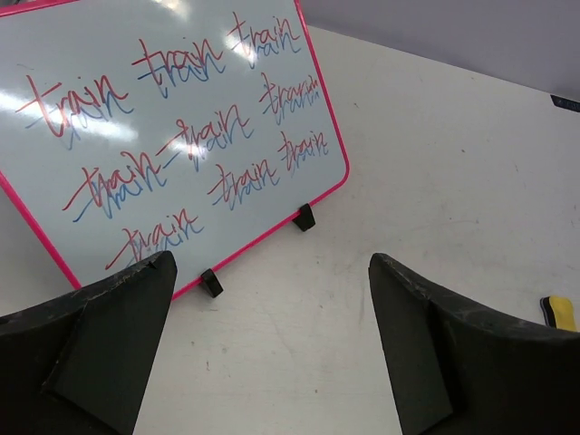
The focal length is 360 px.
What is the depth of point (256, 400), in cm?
37.1
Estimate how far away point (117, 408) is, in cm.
10.2
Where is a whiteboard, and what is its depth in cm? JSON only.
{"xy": [168, 124], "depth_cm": 34.0}
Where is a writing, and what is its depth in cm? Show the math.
Location: (198, 63)
Endpoints: (148, 68), (224, 68)
Size in the image = 224 - 148 = 76 px
True size ~ 7.6 cm
Distance from the camera = focal length * true size / size in the image = 360 * 7.6 / 76 = 36.0 cm
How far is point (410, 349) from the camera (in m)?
0.101
